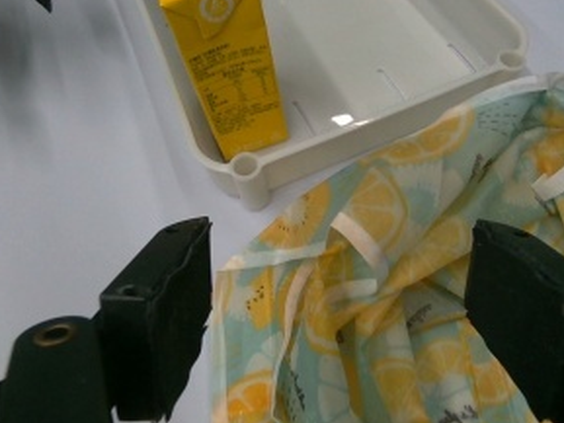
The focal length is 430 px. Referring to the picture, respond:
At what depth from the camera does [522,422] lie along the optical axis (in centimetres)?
18.4

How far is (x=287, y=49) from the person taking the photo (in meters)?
0.312

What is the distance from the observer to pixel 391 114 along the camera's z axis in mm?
227

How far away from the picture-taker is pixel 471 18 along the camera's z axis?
0.282 metres

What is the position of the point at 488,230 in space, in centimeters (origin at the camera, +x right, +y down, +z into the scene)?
(4.5, 0.4, 9.1)

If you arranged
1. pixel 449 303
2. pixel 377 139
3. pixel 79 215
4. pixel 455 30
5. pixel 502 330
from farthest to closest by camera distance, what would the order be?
pixel 455 30 > pixel 79 215 > pixel 377 139 > pixel 449 303 > pixel 502 330

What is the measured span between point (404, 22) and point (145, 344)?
1.029ft

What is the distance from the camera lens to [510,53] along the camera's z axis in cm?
24.0

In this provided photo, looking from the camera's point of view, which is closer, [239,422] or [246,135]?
[239,422]

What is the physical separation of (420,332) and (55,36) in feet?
1.154

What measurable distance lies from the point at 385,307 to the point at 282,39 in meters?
0.227

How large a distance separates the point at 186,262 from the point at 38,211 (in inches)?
9.16

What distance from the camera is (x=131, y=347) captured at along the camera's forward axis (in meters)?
0.068

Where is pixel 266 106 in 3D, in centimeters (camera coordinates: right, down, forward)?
(-0.8, -5.8, 23.5)

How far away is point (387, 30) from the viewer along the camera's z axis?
1.016 feet

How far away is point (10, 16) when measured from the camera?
1.199 ft

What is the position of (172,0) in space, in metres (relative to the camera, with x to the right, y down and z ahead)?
(-0.043, -0.084, 0.171)

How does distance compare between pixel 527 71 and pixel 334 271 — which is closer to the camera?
pixel 334 271

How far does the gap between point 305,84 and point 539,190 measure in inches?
6.36

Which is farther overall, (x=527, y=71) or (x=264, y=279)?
(x=527, y=71)

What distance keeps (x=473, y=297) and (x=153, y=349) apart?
69mm

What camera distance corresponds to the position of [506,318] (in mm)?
82

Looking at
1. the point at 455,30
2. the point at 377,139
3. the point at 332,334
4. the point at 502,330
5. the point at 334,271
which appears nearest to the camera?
the point at 502,330
